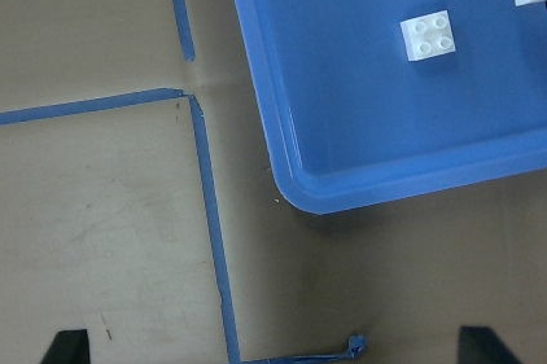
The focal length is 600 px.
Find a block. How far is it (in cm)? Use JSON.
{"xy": [427, 35], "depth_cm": 46.2}
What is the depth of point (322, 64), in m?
0.48
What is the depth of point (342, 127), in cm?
48.9
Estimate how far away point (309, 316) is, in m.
0.50
